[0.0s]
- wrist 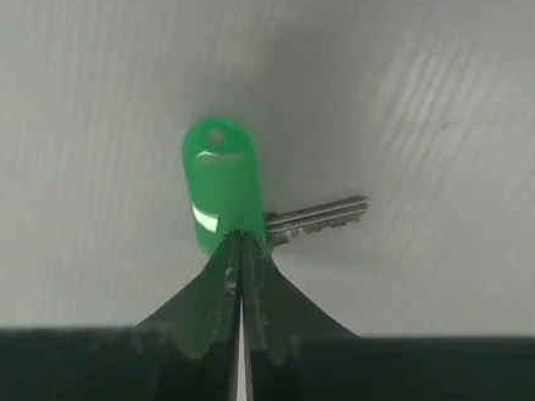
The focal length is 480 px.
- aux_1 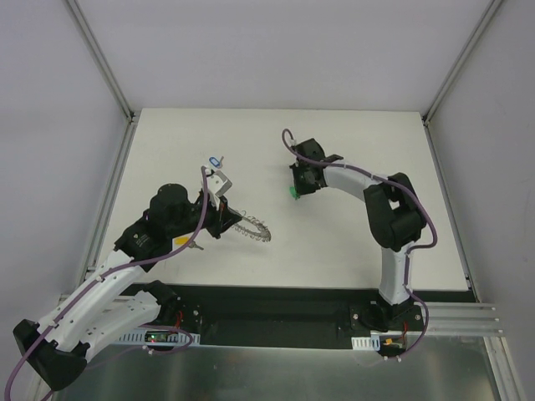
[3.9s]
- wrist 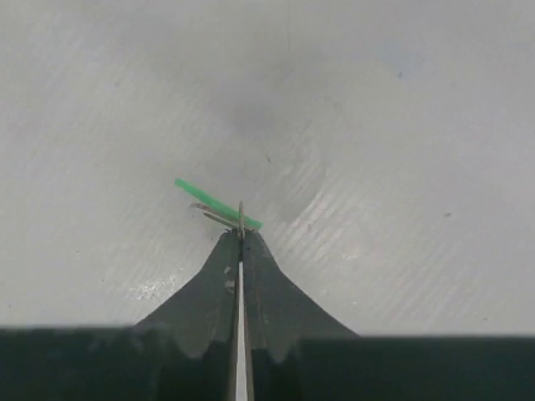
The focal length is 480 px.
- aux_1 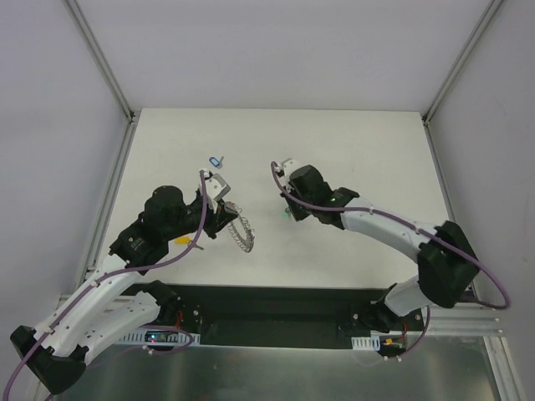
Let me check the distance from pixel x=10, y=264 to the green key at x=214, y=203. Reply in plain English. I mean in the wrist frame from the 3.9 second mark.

Just about 11.3 centimetres.

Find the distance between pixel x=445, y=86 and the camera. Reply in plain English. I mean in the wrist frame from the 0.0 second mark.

About 13.3 centimetres.

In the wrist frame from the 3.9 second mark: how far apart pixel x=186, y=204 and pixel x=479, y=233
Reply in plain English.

Around 15.5 centimetres, point to point.

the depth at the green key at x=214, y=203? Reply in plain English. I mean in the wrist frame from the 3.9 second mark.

It's 24.9 centimetres away.

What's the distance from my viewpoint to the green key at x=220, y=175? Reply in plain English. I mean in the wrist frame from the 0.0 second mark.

14.4 centimetres from the camera.

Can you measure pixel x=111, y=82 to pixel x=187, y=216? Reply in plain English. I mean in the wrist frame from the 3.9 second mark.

Looks like 7.8 centimetres.

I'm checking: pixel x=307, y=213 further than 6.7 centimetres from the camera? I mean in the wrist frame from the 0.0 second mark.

yes

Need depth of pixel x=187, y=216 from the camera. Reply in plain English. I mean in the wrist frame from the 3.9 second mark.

Pixel x=187, y=216 sits about 25.0 centimetres away.

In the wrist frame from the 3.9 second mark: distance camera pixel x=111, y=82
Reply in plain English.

Its depth is about 23.8 centimetres.

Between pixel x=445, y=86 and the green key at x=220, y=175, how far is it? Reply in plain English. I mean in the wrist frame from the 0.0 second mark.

Just about 6.8 centimetres.

